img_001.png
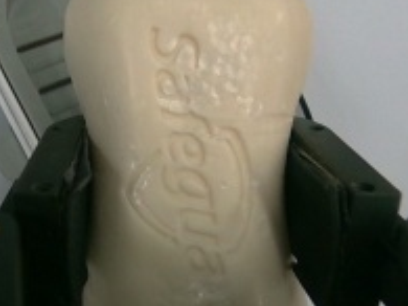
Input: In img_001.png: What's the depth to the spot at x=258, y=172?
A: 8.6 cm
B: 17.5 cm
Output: A
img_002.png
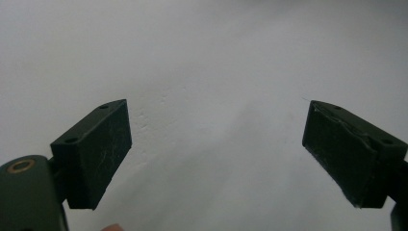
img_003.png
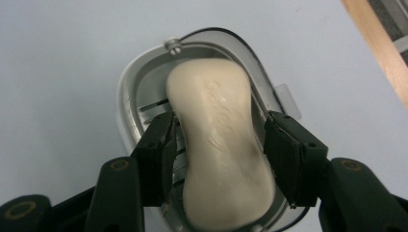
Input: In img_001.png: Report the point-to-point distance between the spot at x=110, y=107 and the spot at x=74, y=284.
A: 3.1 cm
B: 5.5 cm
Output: A
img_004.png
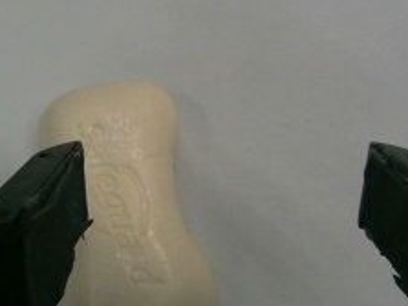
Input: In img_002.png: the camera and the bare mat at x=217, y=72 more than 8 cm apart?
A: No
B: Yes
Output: B
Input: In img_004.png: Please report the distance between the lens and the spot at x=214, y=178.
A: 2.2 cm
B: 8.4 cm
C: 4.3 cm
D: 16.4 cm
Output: D
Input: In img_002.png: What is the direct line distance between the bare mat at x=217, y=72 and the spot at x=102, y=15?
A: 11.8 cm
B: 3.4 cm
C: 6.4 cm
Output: A
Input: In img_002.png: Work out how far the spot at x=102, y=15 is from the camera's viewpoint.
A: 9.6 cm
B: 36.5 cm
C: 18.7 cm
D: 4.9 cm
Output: C
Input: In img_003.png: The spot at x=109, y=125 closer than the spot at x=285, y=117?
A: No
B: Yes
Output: A
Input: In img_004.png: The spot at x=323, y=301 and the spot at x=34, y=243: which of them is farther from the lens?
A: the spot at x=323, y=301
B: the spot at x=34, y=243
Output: A
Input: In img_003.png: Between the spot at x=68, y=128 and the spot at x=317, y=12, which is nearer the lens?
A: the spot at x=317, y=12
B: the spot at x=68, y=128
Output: B
